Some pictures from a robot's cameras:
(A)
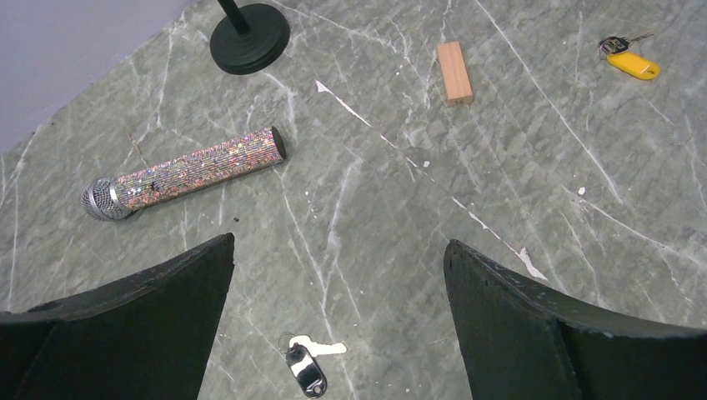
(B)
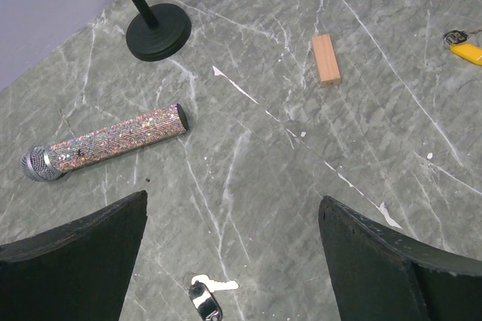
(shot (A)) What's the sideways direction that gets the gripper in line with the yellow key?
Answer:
right
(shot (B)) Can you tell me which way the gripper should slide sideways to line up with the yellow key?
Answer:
right
